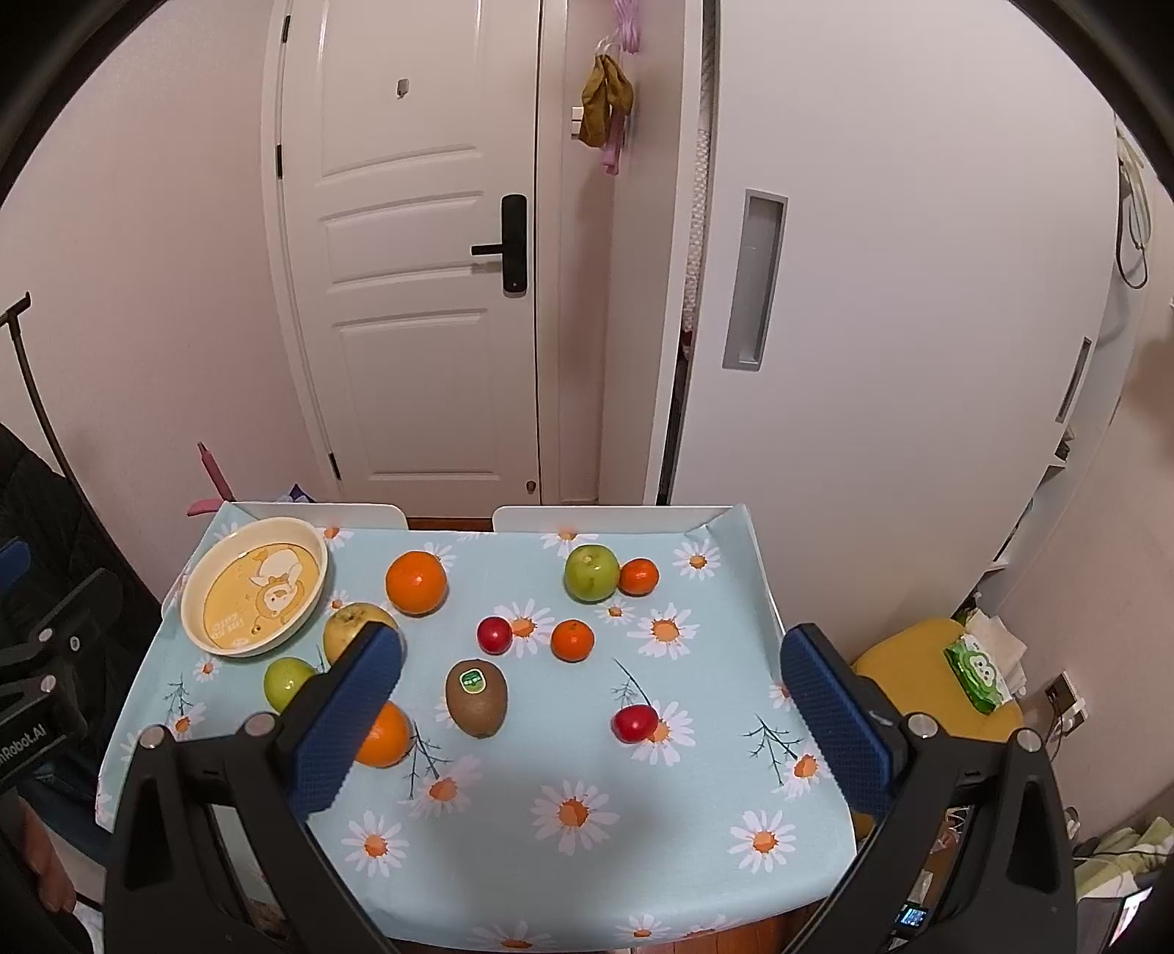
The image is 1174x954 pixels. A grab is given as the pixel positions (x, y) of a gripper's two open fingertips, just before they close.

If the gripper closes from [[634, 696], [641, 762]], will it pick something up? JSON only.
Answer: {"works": true}

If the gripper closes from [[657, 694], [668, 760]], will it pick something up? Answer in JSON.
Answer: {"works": false, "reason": "slips"}

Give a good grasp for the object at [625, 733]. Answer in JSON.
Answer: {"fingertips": [[630, 702], [638, 755]]}

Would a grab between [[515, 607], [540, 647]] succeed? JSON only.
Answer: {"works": false, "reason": "misses"}

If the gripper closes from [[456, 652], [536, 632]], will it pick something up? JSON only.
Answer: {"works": true}

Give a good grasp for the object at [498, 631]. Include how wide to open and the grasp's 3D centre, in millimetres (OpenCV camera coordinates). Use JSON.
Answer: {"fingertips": [[468, 647], [523, 635]], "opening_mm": 51, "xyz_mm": [-82, 126, 383]}

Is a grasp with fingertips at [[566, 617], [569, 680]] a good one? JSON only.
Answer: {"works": true}

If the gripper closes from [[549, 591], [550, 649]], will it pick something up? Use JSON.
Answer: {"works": false, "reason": "finger_hits_object"}

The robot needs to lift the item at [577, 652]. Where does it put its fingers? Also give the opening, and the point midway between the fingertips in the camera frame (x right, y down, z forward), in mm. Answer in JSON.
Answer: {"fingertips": [[571, 615], [583, 681]], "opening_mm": 71, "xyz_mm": [-10, 128, 381]}

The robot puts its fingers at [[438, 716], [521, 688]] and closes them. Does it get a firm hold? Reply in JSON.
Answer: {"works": true}

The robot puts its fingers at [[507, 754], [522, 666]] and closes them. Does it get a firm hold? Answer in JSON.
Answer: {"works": false, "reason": "slips"}

